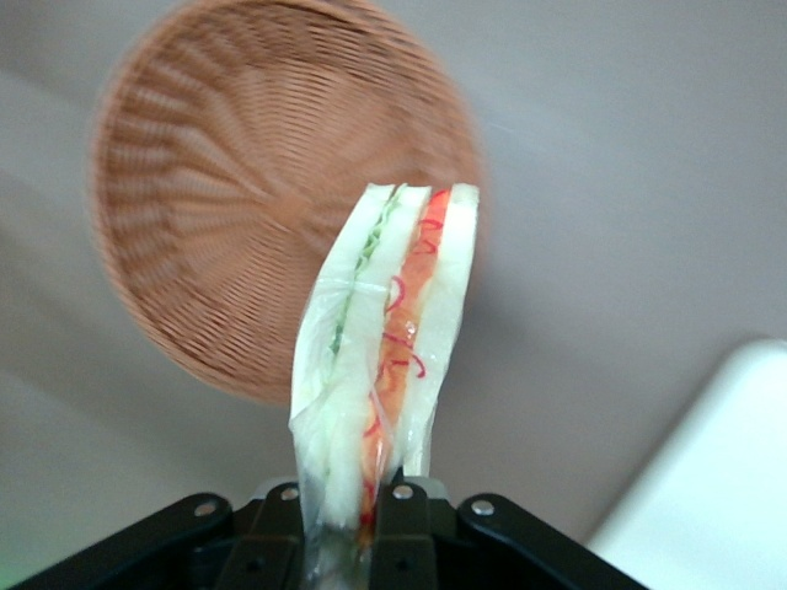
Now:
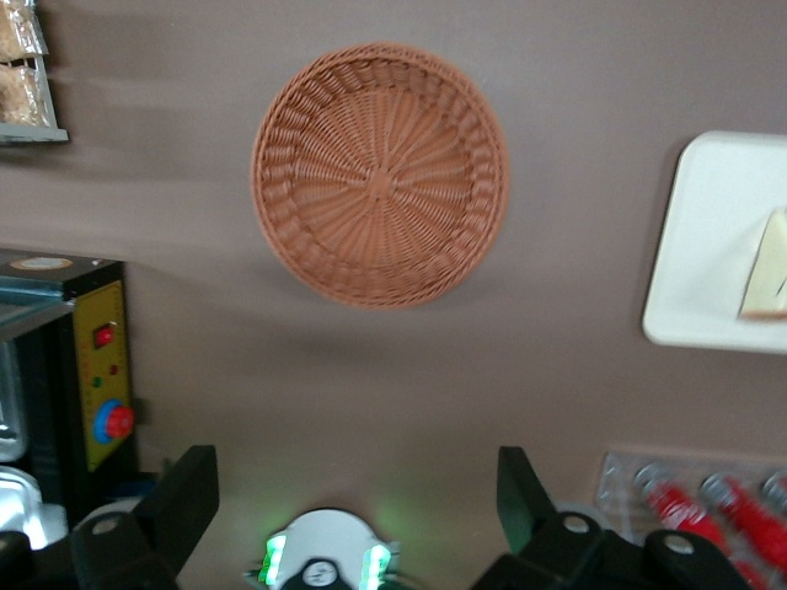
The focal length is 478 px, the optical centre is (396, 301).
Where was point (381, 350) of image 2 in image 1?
[218, 432]
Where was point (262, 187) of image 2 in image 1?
[113, 142]
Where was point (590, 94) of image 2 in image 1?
[646, 215]
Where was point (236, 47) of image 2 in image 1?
out of view
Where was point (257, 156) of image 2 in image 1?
[116, 93]
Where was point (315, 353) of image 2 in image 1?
[131, 395]
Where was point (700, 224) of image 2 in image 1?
[725, 466]
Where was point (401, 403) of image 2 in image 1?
hidden
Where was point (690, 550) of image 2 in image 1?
on the gripper
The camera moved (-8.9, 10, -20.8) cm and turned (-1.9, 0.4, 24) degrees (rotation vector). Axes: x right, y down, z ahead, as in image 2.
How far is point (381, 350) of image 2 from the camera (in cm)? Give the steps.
Same point in image 1: (218, 432)
Lens distortion: small
Corrected for the turn = (218, 432) rotated by (1.9, -0.4, -24) degrees = (281, 477)
Parallax in y = 477 - 350 = 127 px
Pixels from centre = 477 - 301 = 176 px
Depth = (focal length × move down - pixels from centre × move ahead) / parallax = (478 × 10 - 176 × (-20.8)) / 127 = (4780 - (-3660.8)) / 127 = 8440.8 / 127 = 66.5 cm
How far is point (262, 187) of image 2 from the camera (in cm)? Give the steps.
Same point in image 1: (113, 142)
Lens distortion: small
Corrected for the turn = (113, 142) rotated by (1.9, -0.4, -24) degrees = (62, 256)
Parallax in x = 62 - 262 = -200 px
Pixels from centre = 62 - 396 = -334 px
Depth = (focal length × move right - pixels from centre × move ahead) / parallax = (478 × (-8.9) - (-334) × (-20.8)) / (-200) = (-4254.2 - 6947.2) / (-200) = -11201.4 / (-200) = 56.0 cm
